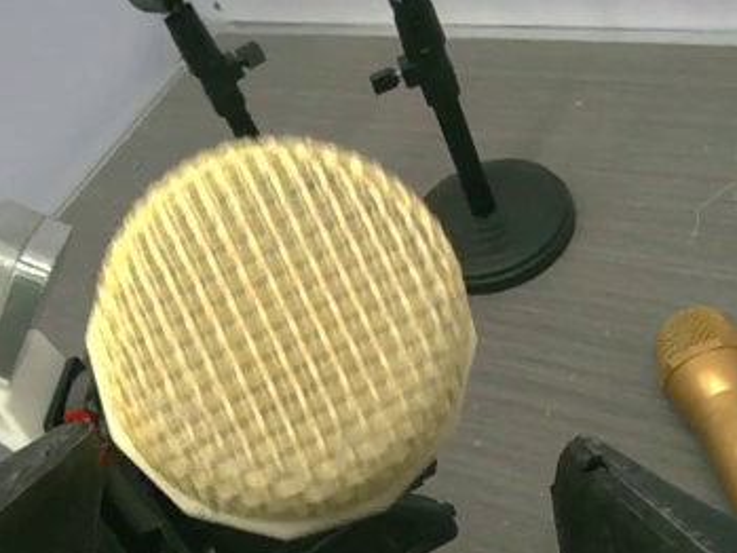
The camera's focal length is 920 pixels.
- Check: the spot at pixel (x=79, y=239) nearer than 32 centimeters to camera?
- No
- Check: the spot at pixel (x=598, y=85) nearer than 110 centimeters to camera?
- Yes
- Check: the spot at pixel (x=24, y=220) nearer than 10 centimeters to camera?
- No
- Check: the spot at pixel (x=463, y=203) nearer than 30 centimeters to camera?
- No
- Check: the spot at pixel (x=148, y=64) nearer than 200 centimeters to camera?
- Yes
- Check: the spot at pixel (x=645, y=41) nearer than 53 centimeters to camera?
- No
